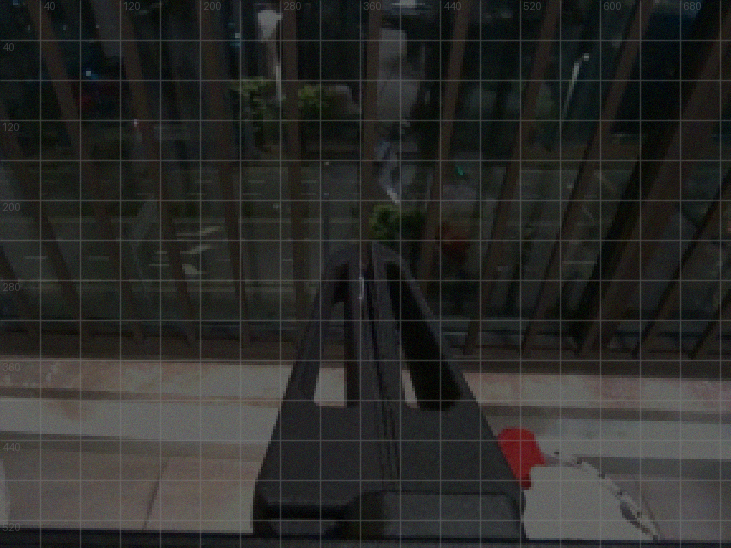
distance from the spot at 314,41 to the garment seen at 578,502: 31.7 inches
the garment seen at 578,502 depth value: 30.8 inches
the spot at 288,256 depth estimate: 39.4 inches
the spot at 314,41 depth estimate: 29.2 inches
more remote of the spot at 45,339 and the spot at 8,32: The spot at 45,339
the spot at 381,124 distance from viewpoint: 32.6 inches
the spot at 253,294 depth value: 42.0 inches
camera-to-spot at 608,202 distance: 37.4 inches
